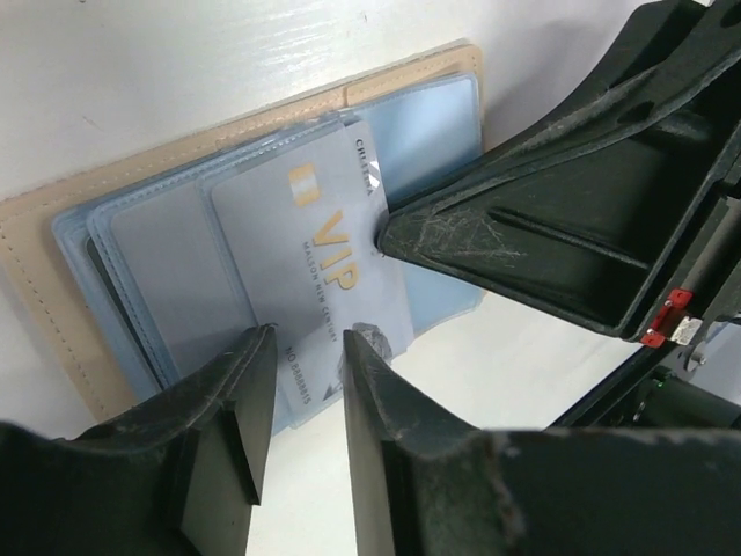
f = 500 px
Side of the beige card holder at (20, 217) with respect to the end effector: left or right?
left
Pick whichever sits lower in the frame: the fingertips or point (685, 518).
point (685, 518)
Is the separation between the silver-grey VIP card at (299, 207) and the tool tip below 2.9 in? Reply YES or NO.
YES
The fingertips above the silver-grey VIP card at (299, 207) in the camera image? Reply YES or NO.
NO
